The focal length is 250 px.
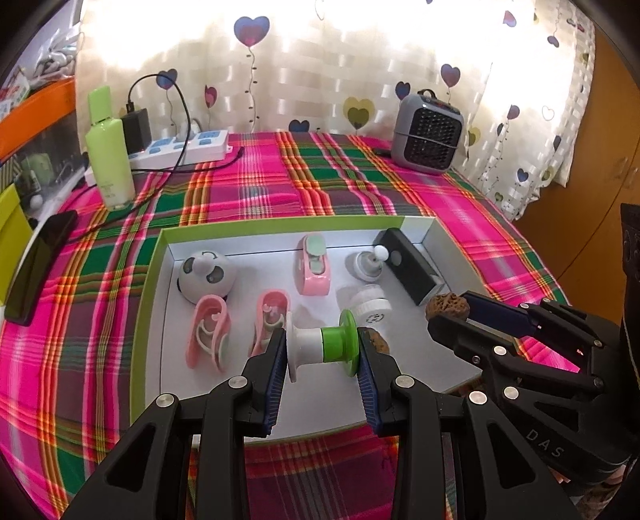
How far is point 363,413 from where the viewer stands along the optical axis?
0.129 meters

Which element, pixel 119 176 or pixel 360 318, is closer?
pixel 360 318

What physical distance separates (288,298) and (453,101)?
622 millimetres

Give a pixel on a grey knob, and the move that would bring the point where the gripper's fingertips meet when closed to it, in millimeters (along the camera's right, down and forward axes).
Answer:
(367,262), offset (36, -42, 52)

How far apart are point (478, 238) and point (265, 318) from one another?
0.912ft

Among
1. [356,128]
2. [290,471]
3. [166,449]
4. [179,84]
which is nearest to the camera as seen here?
[166,449]

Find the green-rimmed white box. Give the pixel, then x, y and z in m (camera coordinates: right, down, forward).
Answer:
[148, 280], at (-0.107, 0.005, 0.127)

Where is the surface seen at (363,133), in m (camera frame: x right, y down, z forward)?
(0.094, -0.304, 0.473)

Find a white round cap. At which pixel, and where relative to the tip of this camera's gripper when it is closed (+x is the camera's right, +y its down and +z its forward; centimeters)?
(363, 297), offset (2.8, -1.9, 2.4)

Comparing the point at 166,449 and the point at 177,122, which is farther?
the point at 177,122

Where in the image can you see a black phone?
[38,256]

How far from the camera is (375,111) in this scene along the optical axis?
1.434 feet

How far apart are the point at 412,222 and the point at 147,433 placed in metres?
0.230

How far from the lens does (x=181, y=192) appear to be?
0.243m

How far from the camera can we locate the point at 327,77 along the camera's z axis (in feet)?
1.211

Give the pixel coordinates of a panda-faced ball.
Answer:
[206,276]

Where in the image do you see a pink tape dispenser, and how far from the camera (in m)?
(313, 266), 0.173 m

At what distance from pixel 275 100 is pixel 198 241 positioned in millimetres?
363

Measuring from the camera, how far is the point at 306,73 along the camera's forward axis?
0.349 meters

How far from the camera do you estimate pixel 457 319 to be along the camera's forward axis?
11.7 centimetres

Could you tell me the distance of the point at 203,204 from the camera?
0.232 metres

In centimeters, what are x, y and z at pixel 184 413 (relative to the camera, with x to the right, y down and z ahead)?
(-4.4, 4.6, 6.2)

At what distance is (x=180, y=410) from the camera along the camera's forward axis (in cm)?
6.2
